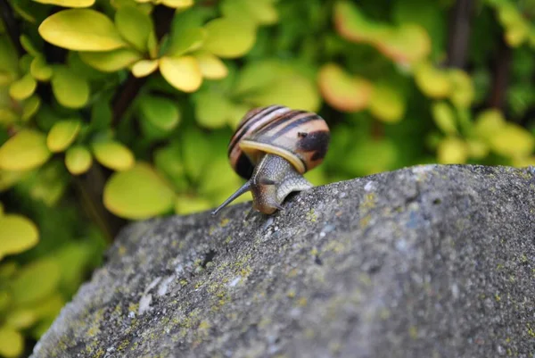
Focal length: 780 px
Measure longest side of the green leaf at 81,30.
2.5 centimeters
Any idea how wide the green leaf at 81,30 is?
1.3 centimeters
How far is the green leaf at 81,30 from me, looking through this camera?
23.7 centimeters
